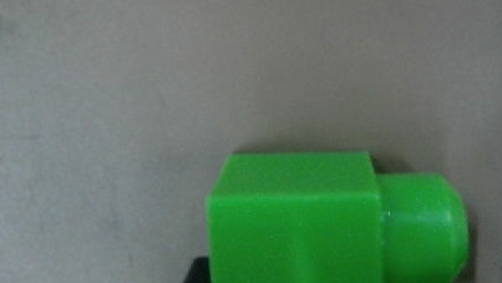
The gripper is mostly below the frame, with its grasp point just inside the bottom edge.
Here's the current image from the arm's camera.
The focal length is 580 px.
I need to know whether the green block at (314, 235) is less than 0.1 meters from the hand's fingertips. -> Yes.
